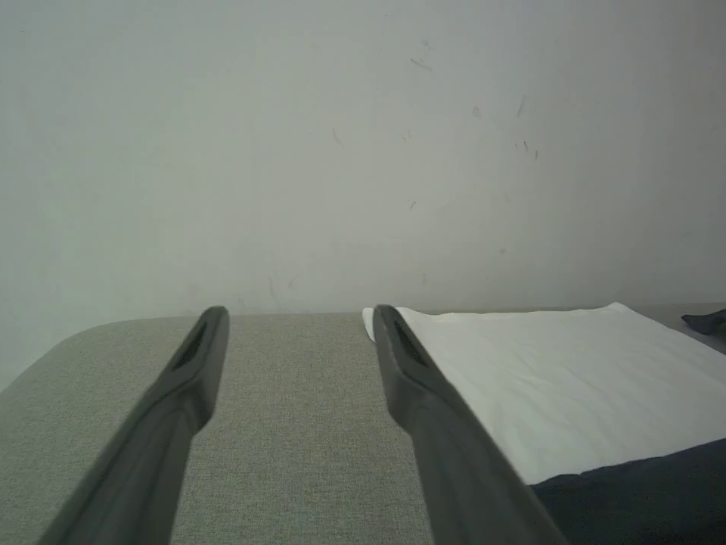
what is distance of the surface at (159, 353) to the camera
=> 41.6 centimetres
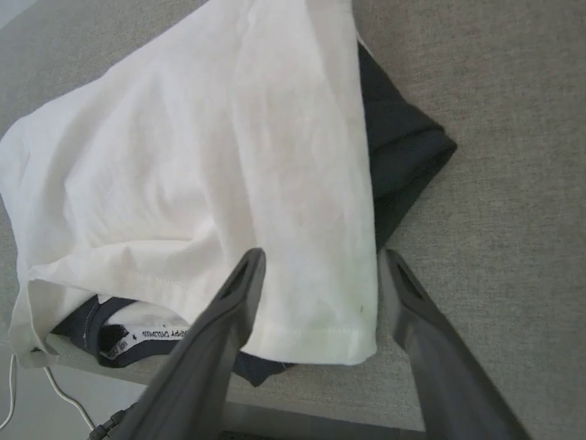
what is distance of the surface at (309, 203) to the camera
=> 12.8 centimetres
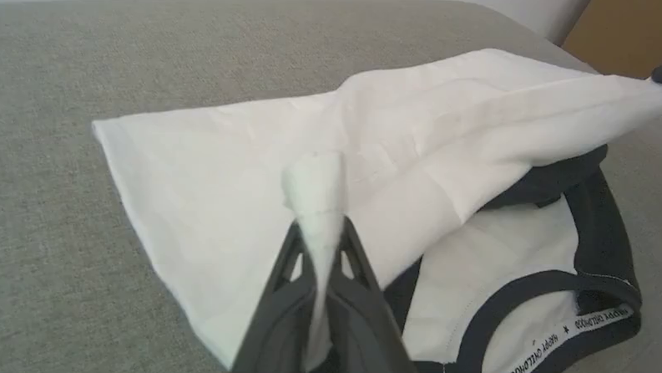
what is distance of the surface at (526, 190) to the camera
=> 26.8 centimetres
